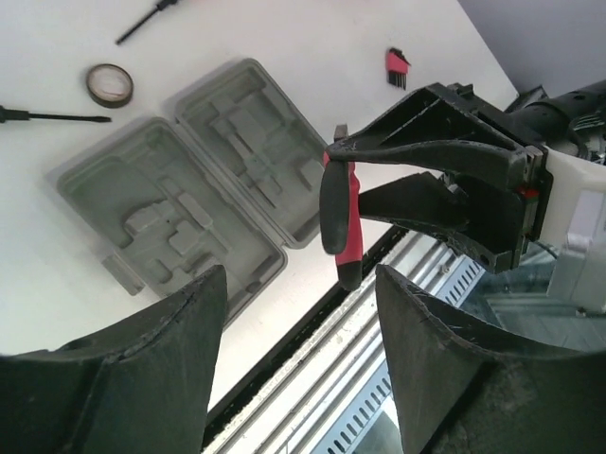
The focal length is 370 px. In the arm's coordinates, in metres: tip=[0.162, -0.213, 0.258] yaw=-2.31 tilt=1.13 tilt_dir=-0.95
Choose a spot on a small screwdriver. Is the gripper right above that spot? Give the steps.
Small screwdriver: at (7, 113)
Where the gripper would land: (202, 293)
Error right in the image ~ -0.178 m
Error up in the image ~ 0.154 m
Image right, in the arm's axes = (cos(yaw), sin(yaw)) = (cos(-2.31), sin(-2.31)) = (-0.674, -0.739)
Image up, in the arm's axes = (-sin(yaw), cos(yaw)) = (0.739, -0.674)
Move = error right * image right + error up * image up = -0.178 * (-0.674, -0.739) + 0.154 * (0.739, -0.674) = (0.234, 0.028) m
Target = tip + move = (0.162, -0.213) + (0.234, 0.028) = (0.396, -0.185) m
Distance to move = sqrt(0.234**2 + 0.028**2) = 0.236 m
Lined up (within 0.02 m)? 0.236 >= 0.02, so no
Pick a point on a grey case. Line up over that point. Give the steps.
Grey case: at (218, 186)
Where the gripper would land: (202, 293)
Error right in the image ~ 0.008 m
Error up in the image ~ 0.107 m
Image right, in the arm's axes = (cos(yaw), sin(yaw)) = (cos(-2.31), sin(-2.31)) = (-0.674, -0.739)
Image up, in the arm's axes = (-sin(yaw), cos(yaw)) = (0.739, -0.674)
Move = error right * image right + error up * image up = 0.008 * (-0.674, -0.739) + 0.107 * (0.739, -0.674) = (0.074, -0.078) m
Target = tip + move = (0.162, -0.213) + (0.074, -0.078) = (0.236, -0.291) m
Distance to move = sqrt(0.074**2 + (-0.078)**2) = 0.108 m
Lined up before the move (within 0.02 m)? 0.108 >= 0.02, so no
